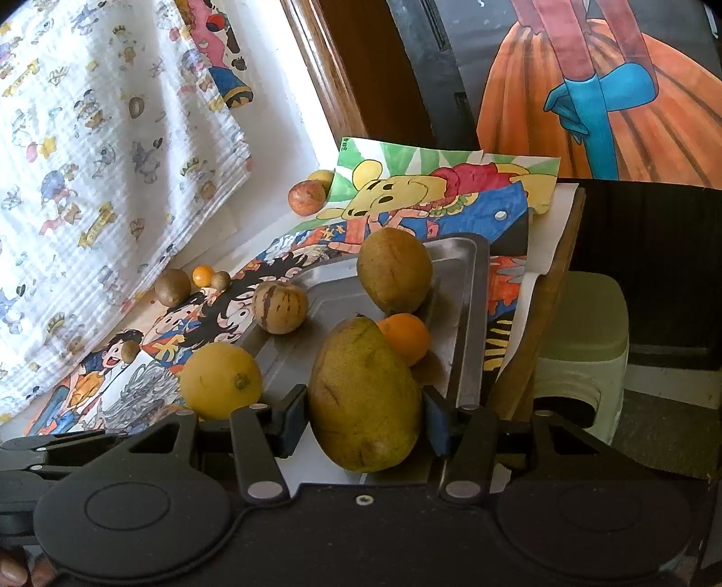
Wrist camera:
Camera-to-surface at (x=518, y=498) range?
Answer: 5.0 centimeters
Camera-to-surface at (x=317, y=406) range?
Answer: 11.8 centimeters
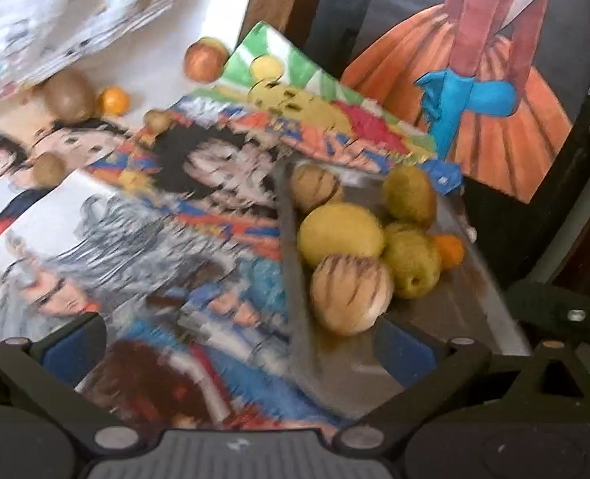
Camera-to-surface at (x=463, y=418) range?
Answer: 6.5 centimeters
Camera-to-surface at (x=51, y=30) range?
Answer: 29.1 centimeters
